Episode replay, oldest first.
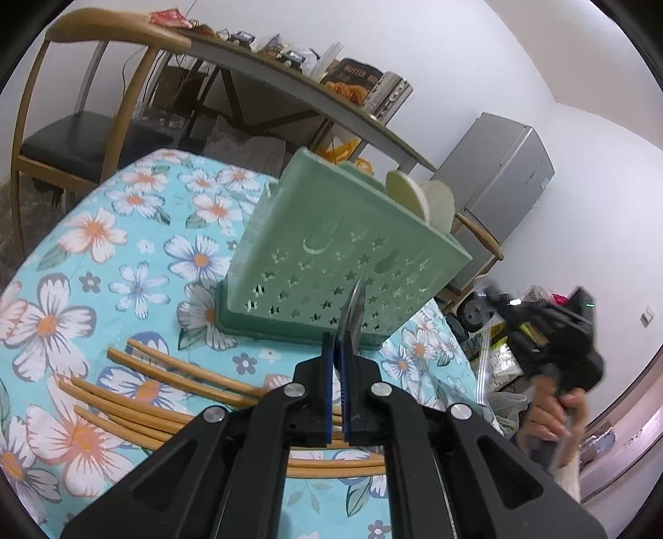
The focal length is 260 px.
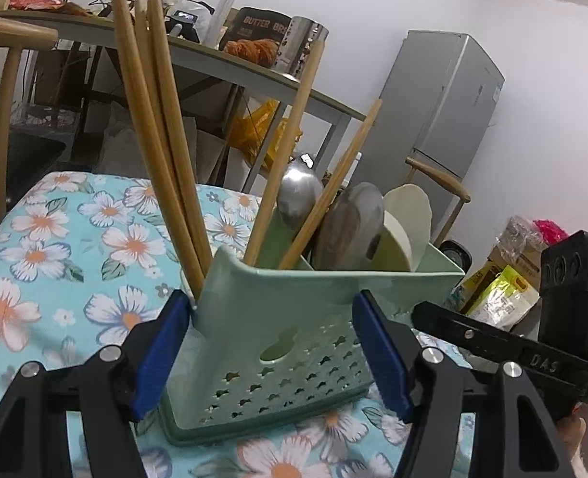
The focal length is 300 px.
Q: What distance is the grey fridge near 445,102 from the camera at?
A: About 1.530 metres.
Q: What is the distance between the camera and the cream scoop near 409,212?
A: About 0.205 metres.
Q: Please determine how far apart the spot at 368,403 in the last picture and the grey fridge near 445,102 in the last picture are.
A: About 1.849 metres.
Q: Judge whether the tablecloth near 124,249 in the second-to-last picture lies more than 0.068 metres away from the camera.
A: Yes.
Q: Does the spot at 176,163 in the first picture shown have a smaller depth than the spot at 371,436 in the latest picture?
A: No.
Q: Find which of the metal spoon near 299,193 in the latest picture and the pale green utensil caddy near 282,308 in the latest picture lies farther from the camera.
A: The metal spoon.
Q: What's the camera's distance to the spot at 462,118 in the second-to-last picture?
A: About 1.709 metres.
